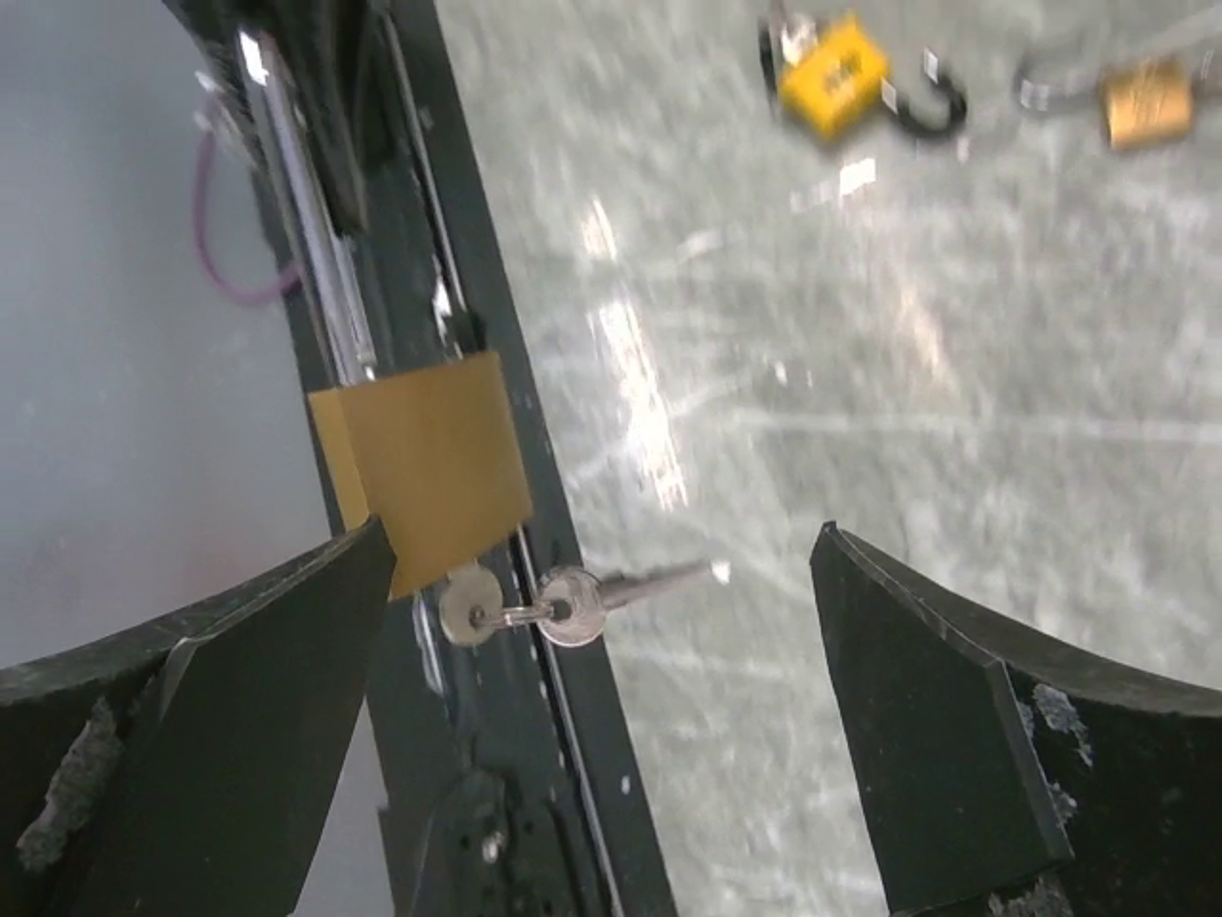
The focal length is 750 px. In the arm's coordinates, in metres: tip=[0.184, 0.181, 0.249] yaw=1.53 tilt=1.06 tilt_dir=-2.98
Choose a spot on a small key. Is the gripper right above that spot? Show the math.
Small key: at (579, 597)
Where the gripper would land: (784, 559)
Gap right in the picture ≈ -0.018 m
Gap up in the picture ≈ -0.012 m
Picture right, in the arm's axes = (cos(yaw), sin(yaw)) = (cos(1.53), sin(1.53)) = (0.041, 0.999)
Picture up, in the arm's axes = (-sin(yaw), cos(yaw)) = (-0.999, 0.041)
Move = gap right * picture right + gap up * picture up = -0.018 * (0.041, 0.999) + (-0.012) * (-0.999, 0.041) = (0.011, -0.018) m
Target = tip + move = (0.184, 0.181) + (0.011, -0.018) = (0.195, 0.163) m
Distance to move = sqrt(0.011^2 + (-0.018)^2) = 0.021 m
Lined up (within 0.02 m)? 0.021 >= 0.02, so no
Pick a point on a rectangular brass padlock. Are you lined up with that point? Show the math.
Rectangular brass padlock: at (1148, 96)
Where the gripper would land: (784, 559)
Gap right in the picture ≈ 0.172 m
Gap up in the picture ≈ 0.208 m
Picture right, in the arm's axes = (cos(yaw), sin(yaw)) = (cos(1.53), sin(1.53)) = (0.041, 0.999)
Picture up, in the arm's axes = (-sin(yaw), cos(yaw)) = (-0.999, 0.041)
Move = gap right * picture right + gap up * picture up = 0.172 * (0.041, 0.999) + 0.208 * (-0.999, 0.041) = (-0.201, 0.180) m
Target = tip + move = (0.184, 0.181) + (-0.201, 0.180) = (-0.017, 0.361) m
Distance to move = sqrt((-0.201)^2 + 0.180^2) = 0.270 m
Lined up (within 0.02 m)? 0.270 >= 0.02, so no
